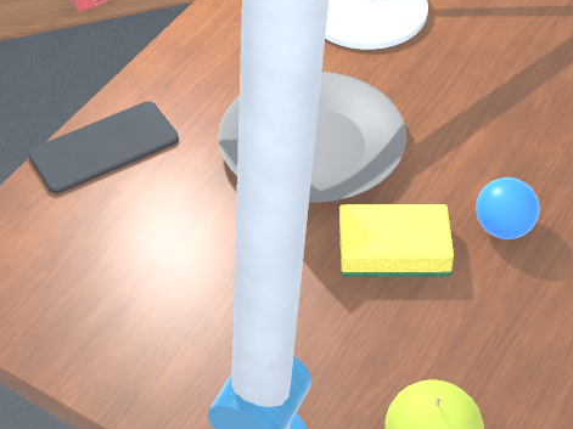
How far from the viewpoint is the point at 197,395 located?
96.5cm

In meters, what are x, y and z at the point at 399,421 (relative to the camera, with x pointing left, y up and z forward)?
(-0.085, -0.156, 0.880)

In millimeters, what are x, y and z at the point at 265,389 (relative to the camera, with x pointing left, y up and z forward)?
(15, -122, 805)

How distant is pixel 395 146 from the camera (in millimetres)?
1133

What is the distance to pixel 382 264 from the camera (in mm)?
1032

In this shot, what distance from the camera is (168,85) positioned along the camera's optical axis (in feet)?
4.015

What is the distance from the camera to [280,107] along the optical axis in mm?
591

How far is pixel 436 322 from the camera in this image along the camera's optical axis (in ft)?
3.321

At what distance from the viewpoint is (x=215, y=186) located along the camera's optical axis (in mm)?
1124

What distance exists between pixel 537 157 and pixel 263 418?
46.6cm

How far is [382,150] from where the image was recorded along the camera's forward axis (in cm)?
113.7

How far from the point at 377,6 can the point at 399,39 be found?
2.14 inches

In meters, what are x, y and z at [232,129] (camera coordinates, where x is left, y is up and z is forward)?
(0.054, 0.086, 1.155)

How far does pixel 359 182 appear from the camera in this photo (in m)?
1.105
